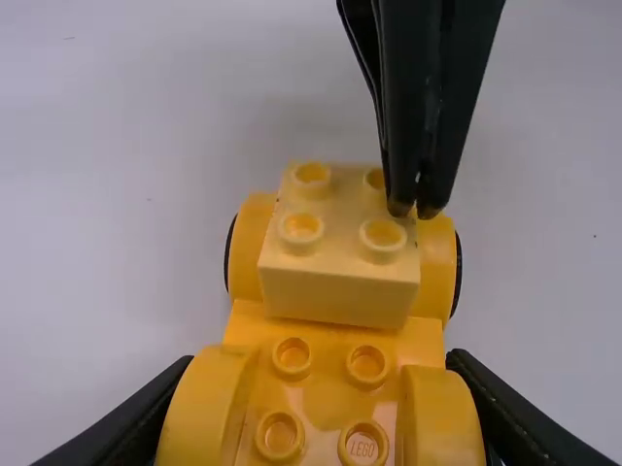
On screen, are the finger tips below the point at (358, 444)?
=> no
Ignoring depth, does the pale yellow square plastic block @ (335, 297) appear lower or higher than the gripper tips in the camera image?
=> higher
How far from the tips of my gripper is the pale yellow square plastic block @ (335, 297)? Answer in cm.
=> approx 2.5 cm
